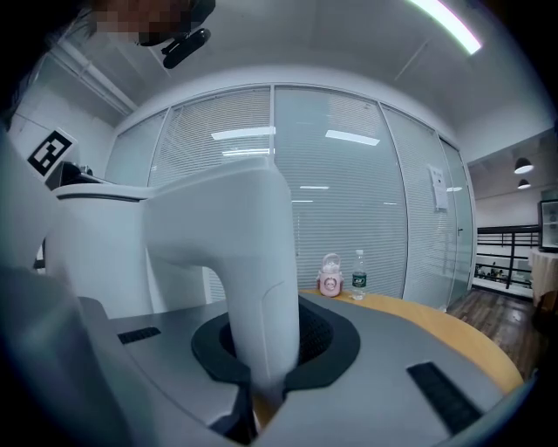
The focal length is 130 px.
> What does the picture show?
A fisheye view of an office-like room with a large white and grey device in the foreground, and a pink container and a clear bottle on a table in front of glass partitions with blinds.
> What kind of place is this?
An indoor office or lab
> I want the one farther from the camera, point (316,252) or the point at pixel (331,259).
Point (316,252), by depth.
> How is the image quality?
The image is brightly lit but has strong fisheye distortion, dark corners and some blur near the edges.
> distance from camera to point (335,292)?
It's about 0.535 meters away.
